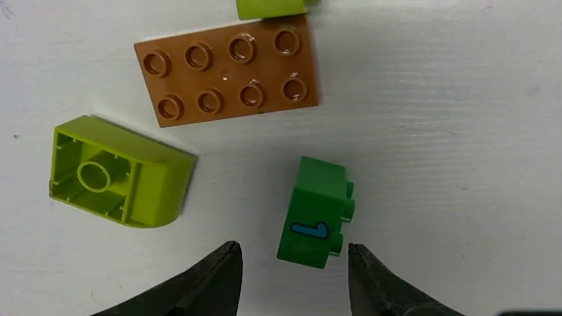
Tell me the distance from the viewpoint to the yellow-green lego near (112, 172).
A. 15.1 cm
B. 10.4 cm
C. 7.2 cm
D. 21.8 cm
-> A. 15.1 cm
How long is the orange lego near (252, 67) from one end to the other?
A. 3.8 cm
B. 10.3 cm
C. 6.3 cm
D. 2.3 cm
-> C. 6.3 cm
For a two-finger grasp, how wide is the green brick near (322, 202)?
A. 2.4 cm
B. 3.9 cm
-> A. 2.4 cm
